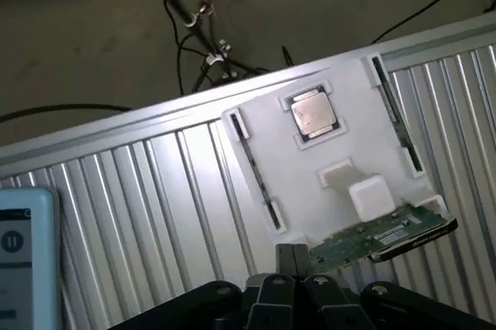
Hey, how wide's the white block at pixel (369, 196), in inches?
approx. 1.1 in
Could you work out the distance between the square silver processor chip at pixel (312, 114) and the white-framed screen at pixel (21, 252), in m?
approx. 0.350 m
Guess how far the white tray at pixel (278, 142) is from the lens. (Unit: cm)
approx. 38.7 cm
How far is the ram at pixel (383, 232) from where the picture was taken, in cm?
approx. 33.9 cm
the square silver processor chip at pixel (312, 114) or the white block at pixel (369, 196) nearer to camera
the white block
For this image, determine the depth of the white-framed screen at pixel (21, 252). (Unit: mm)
approx. 360 mm
